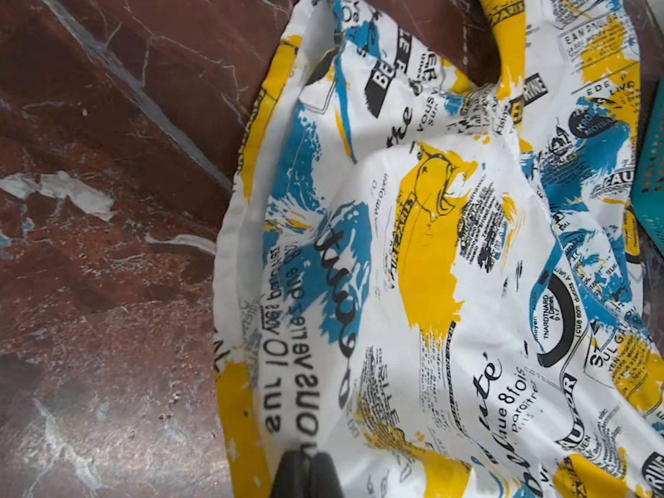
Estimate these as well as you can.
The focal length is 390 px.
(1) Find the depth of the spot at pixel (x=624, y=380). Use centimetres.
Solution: 35.8 centimetres.
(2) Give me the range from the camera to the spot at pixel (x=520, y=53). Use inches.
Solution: 12.4 inches.
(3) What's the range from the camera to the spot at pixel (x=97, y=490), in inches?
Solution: 7.6 inches.
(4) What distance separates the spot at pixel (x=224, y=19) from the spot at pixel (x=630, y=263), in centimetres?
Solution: 40.8 centimetres.
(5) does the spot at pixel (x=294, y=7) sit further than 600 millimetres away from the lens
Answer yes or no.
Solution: No.
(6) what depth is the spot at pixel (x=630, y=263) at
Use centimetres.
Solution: 39.2 centimetres.
